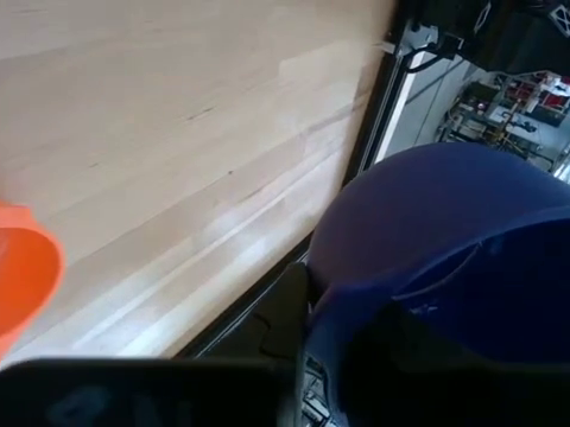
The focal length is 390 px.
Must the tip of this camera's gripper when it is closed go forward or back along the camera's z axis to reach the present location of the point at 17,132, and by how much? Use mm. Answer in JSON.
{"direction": "forward", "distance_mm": 58}

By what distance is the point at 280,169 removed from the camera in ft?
1.41

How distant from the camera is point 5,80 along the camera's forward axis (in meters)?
0.15

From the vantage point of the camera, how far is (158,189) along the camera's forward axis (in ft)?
0.90

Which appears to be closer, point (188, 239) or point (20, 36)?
point (20, 36)

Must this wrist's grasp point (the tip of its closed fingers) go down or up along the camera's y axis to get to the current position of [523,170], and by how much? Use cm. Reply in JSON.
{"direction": "up", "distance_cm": 2.7}

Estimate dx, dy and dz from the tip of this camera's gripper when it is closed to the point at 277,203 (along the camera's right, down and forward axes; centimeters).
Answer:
(-1.7, -3.0, 36.2)

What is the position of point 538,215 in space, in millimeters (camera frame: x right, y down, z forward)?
(46, 0, 70)

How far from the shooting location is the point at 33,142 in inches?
6.99

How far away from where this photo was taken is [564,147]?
162.46 inches

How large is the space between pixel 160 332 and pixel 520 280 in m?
0.35

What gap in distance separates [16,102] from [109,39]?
5.4cm

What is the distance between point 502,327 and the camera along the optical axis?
4.69 inches

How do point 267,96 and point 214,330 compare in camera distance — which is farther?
point 214,330

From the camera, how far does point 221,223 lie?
0.38m

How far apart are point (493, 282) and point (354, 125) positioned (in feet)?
1.50

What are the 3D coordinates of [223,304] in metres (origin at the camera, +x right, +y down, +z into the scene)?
(-0.080, 0.119, 0.499)

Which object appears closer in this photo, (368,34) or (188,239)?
(188,239)

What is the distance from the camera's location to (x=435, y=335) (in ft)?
0.22

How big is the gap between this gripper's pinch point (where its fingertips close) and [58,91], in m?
0.15

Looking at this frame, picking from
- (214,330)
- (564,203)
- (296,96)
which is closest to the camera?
(564,203)

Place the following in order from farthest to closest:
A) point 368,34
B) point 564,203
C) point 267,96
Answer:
point 368,34, point 267,96, point 564,203

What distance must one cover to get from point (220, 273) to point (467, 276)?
34.5 cm

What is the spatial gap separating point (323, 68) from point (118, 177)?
24.6 cm

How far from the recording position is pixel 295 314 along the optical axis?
7.2 cm

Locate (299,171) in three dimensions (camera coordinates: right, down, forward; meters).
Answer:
(0.018, -0.052, 0.474)

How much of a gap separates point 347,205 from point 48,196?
17.4cm
